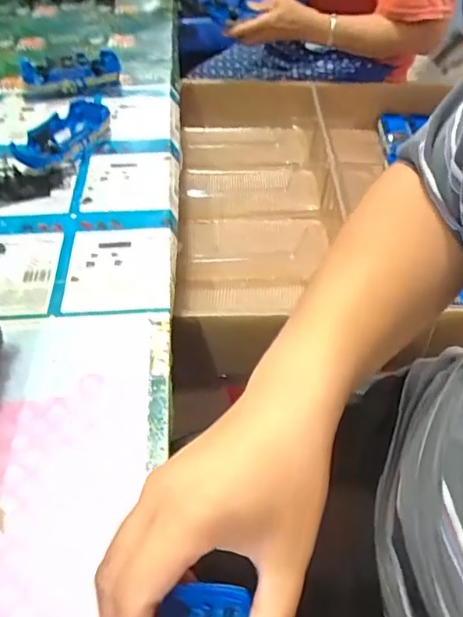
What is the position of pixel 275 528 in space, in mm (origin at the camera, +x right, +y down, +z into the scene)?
(20, 102, 239)

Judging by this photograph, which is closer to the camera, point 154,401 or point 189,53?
point 154,401

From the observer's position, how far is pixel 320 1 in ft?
3.405

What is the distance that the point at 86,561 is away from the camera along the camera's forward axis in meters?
0.329

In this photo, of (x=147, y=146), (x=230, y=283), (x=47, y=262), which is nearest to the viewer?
(x=47, y=262)

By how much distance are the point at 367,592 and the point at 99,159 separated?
1.804 ft

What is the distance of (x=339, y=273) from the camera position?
34.0 centimetres

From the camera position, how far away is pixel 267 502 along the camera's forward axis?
23.8 centimetres

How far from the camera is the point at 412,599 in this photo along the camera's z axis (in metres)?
0.358

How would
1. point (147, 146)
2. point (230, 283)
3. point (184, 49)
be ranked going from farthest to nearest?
point (184, 49), point (230, 283), point (147, 146)

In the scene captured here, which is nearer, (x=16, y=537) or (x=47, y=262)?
(x=16, y=537)

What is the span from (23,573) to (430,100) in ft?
3.547

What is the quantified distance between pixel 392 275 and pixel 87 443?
0.816 feet

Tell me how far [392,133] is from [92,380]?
0.839 metres

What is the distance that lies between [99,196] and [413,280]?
1.269 feet

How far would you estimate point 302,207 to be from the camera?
2.841 feet

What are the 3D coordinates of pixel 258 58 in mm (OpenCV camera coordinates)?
(65, -608, 1255)

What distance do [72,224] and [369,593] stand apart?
0.451 meters

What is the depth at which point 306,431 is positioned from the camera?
0.265 metres

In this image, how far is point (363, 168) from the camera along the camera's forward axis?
0.795 metres

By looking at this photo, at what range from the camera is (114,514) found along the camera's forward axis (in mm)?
348

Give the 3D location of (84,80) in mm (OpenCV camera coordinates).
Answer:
(-217, -337, 763)

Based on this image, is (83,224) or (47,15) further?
(47,15)
